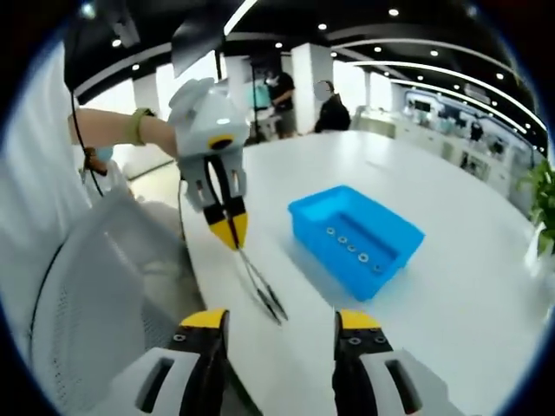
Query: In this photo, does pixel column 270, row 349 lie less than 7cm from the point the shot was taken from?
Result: No
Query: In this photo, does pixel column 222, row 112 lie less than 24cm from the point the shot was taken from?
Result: Yes
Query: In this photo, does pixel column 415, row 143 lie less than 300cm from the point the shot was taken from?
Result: Yes
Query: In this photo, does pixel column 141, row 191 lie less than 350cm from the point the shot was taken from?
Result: Yes
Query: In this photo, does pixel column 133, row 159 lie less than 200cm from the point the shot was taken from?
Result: No
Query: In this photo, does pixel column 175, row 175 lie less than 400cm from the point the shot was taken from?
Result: Yes
